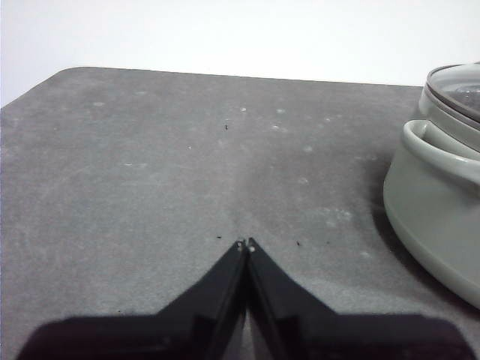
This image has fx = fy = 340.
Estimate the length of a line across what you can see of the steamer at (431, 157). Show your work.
True span ≈ 17.5 cm
Endpoints: (431, 70), (431, 274)
Span in the image = 274 - 70 = 204 px
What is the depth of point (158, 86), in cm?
64.5
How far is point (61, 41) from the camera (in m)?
0.687
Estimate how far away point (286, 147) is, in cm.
46.9
